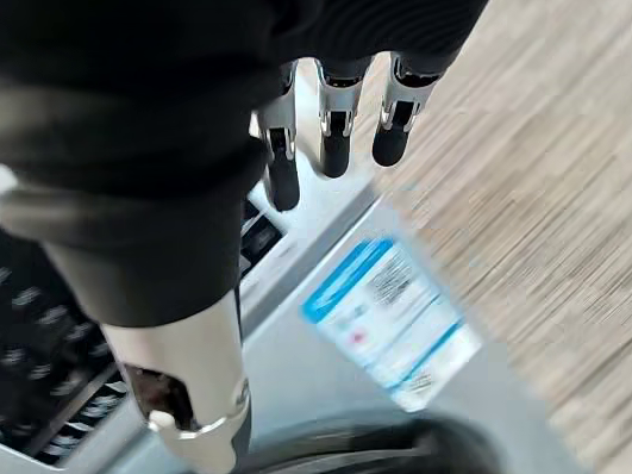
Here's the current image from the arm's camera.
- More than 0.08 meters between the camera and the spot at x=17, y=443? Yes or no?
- yes
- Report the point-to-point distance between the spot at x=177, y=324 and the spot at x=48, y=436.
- about 0.183 meters
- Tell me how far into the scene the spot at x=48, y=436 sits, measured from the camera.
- about 0.189 meters
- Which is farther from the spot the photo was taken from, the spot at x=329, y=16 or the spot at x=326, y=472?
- the spot at x=326, y=472
